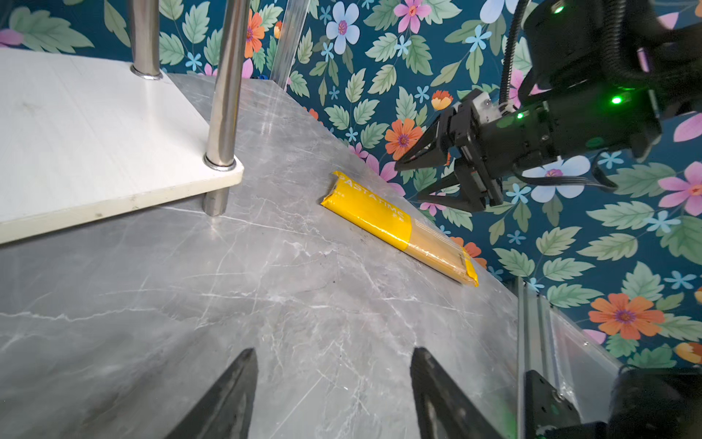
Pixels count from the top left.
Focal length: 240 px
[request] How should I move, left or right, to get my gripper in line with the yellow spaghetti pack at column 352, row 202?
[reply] Right, as far as I can tell.
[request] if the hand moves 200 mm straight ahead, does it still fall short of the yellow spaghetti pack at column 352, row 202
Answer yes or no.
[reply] yes
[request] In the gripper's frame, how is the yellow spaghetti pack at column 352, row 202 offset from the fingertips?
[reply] Go 28 mm right, 58 mm down and 294 mm forward.
